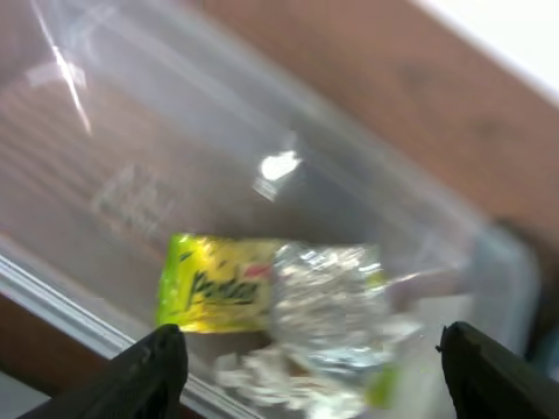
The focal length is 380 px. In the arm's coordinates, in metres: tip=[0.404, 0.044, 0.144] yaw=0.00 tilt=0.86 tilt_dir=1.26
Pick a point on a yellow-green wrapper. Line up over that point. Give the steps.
Yellow-green wrapper: pixel (213, 289)
Where the gripper would land: (227, 346)
Gap right in the image ~ -0.015 m
Gap up in the image ~ 0.027 m
Image right, in the arm's axes = (cos(yaw), sin(yaw)) = (cos(0.00), sin(0.00)) = (1.000, 0.000)
Image up, in the arm's axes = (-sin(yaw), cos(yaw)) = (0.000, 1.000)
Move = gap right * image right + gap up * image up = -0.015 * (1.000, 0.000) + 0.027 * (0.000, 1.000) = (-0.015, 0.027) m
Target = tip + move = (0.404, 0.044) + (-0.015, 0.027) = (0.389, 0.071) m
Length of the move = sqrt((-0.015)**2 + 0.027**2) = 0.031 m
Lined up before moving (within 0.02 m)? 0.031 >= 0.02, so no
